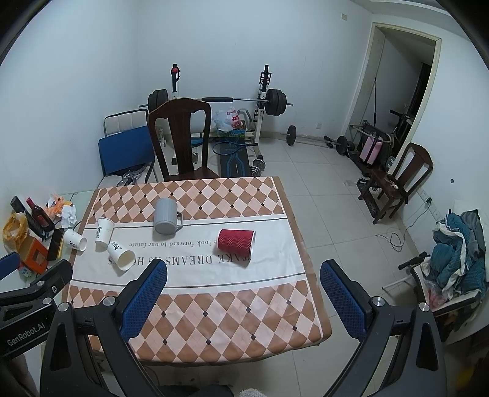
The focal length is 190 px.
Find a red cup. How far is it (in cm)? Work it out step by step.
Location: (231, 242)
Edges: (233, 253), (238, 229)
Span in pixels = √((238 − 233)² + (253 − 229)²) = 25 px
Real span ≈ 7.5 cm
Distance = focal length × real span ÷ span in pixels = 190 × 7.5 ÷ 25 = 57.0 cm
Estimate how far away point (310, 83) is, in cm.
207.0
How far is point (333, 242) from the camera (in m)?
1.544
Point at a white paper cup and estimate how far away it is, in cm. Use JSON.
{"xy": [124, 258], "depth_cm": 50.7}
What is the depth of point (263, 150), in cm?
245.5
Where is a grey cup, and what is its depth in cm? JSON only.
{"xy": [167, 215], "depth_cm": 59.0}
